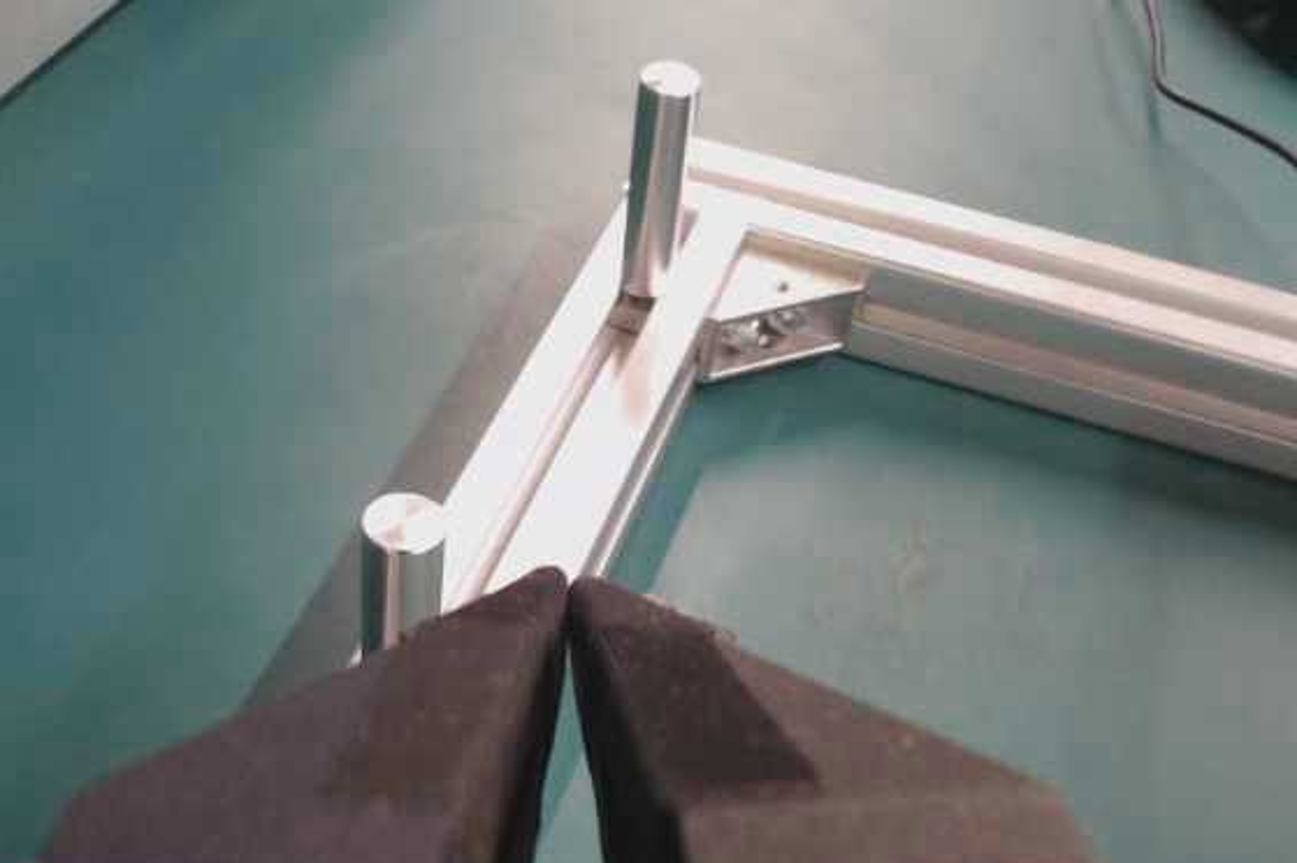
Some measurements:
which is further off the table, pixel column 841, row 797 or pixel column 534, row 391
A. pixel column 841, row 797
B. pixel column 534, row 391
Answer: A.
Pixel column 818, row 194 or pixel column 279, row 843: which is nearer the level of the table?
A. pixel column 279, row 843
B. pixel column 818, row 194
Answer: B.
